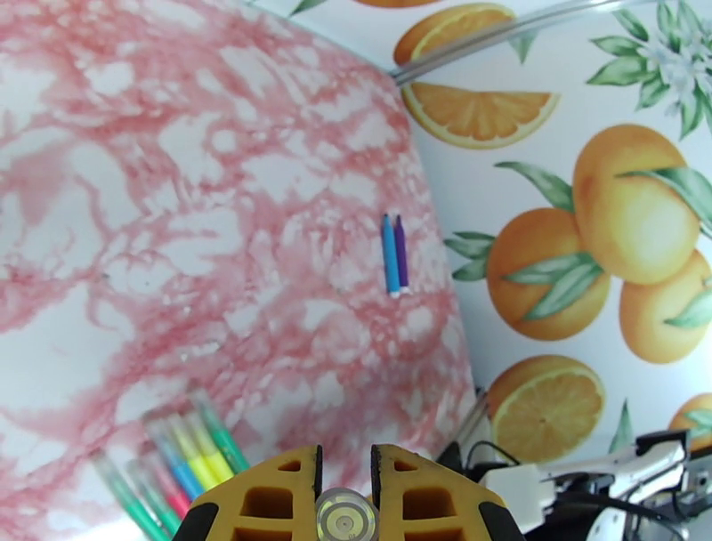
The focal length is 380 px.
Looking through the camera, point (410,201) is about 64 centimeters away.
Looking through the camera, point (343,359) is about 42 centimeters away.
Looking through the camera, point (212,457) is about 25 centimeters away.
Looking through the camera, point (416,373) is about 54 centimeters away.
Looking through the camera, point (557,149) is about 61 centimeters away.
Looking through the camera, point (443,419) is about 59 centimeters away.
